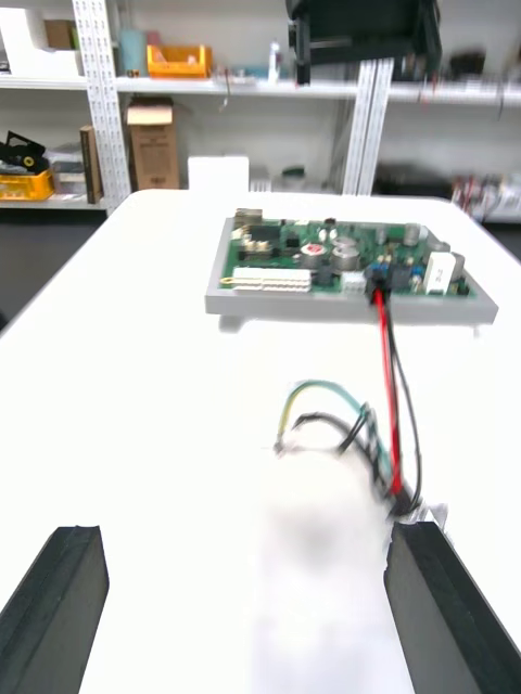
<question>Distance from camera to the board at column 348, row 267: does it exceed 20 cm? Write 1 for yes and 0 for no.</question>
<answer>1</answer>
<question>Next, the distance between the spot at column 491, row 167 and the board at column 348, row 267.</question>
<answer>321.1 cm</answer>
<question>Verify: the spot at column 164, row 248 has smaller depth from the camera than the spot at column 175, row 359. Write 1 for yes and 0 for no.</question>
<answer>0</answer>
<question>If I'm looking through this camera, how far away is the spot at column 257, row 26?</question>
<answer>246.8 cm</answer>
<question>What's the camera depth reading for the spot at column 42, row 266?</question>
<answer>222.8 cm</answer>
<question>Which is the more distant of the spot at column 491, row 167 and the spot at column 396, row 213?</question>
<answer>the spot at column 491, row 167</answer>
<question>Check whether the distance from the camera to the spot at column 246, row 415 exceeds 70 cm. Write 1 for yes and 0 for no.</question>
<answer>0</answer>
